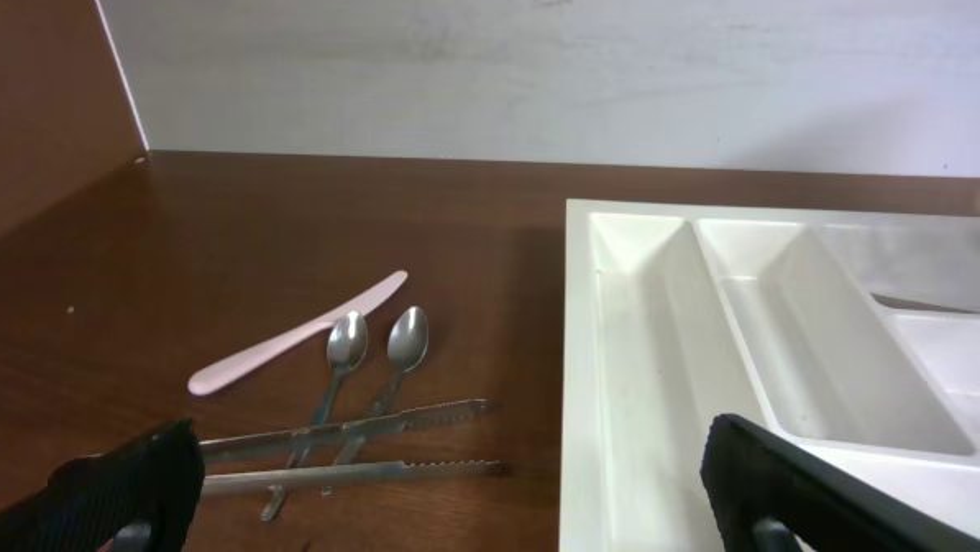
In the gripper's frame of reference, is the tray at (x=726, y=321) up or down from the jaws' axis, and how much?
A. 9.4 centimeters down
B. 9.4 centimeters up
A
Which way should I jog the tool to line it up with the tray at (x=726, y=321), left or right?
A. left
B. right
B
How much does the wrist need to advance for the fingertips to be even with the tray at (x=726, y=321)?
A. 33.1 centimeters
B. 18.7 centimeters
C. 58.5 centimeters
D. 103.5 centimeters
B
